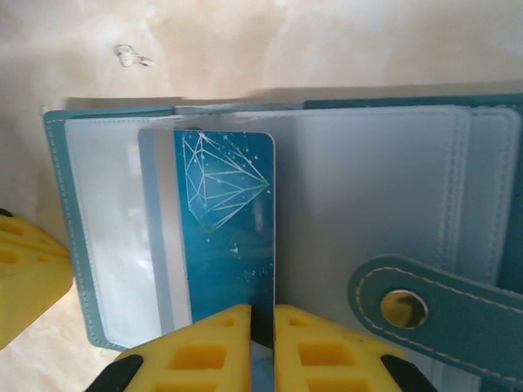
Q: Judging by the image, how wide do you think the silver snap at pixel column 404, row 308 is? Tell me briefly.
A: 1.1 centimeters or so.
